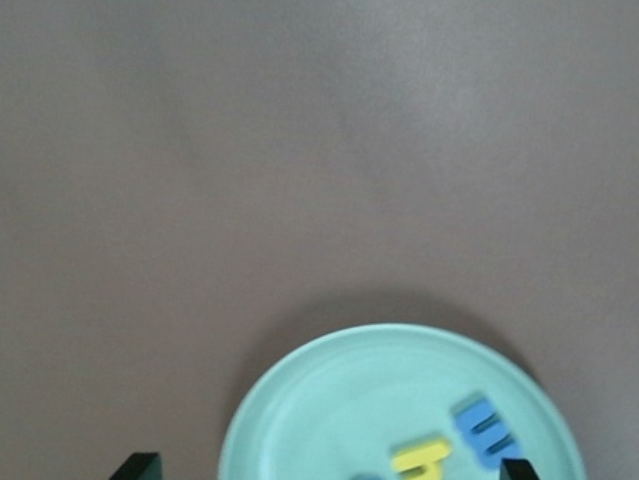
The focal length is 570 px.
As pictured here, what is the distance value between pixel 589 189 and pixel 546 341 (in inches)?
3.35

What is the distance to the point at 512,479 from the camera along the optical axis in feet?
0.430

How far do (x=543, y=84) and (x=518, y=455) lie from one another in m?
0.201

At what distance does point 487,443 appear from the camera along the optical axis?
30.2cm

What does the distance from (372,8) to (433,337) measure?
183 millimetres

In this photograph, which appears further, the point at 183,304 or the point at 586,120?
the point at 183,304

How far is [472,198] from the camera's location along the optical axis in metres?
0.309

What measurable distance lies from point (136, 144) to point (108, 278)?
8.4 centimetres

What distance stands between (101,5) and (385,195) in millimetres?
207

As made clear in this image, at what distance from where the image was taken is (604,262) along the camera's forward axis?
29.3cm

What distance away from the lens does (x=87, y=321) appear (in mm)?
370

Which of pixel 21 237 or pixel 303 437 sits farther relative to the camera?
pixel 21 237

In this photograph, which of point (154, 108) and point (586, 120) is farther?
point (154, 108)

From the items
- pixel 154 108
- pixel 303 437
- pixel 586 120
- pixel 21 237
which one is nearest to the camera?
pixel 586 120

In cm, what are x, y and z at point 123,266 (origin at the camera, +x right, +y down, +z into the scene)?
(-12.0, 1.7, 36.2)

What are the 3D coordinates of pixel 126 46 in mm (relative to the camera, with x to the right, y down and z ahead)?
(-114, -115, 356)

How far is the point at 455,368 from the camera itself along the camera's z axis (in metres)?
0.307

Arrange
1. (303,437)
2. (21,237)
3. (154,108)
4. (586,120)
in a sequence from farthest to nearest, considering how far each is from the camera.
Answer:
(21,237) > (154,108) > (303,437) > (586,120)

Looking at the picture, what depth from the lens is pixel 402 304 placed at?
12.62 inches

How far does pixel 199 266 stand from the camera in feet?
1.147

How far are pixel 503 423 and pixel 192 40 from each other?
281mm

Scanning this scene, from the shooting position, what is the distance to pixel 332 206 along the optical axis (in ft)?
1.078

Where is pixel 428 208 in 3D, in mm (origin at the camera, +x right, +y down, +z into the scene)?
(61, -17, 315)
